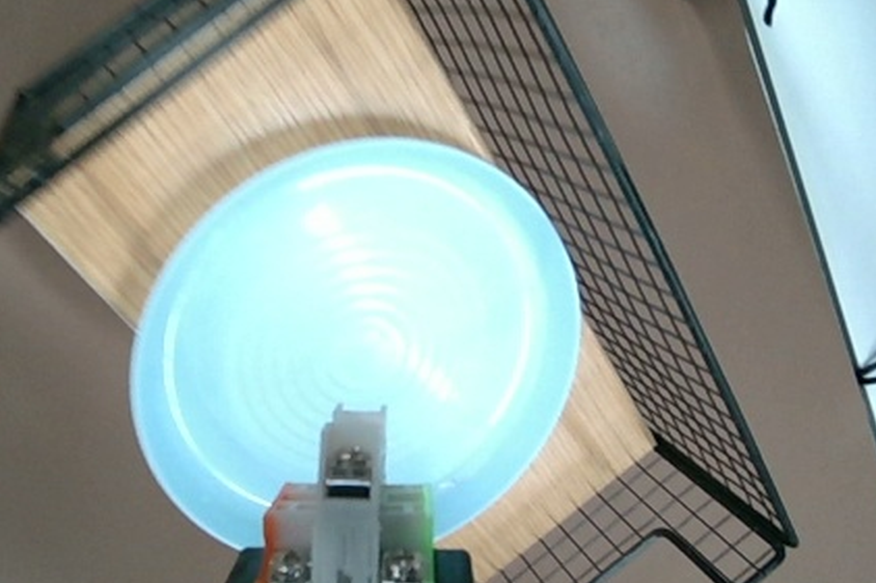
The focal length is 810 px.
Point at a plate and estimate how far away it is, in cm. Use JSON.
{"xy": [380, 270], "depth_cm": 32.1}
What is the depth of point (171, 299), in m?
0.284
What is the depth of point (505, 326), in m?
0.349
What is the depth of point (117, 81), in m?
0.237
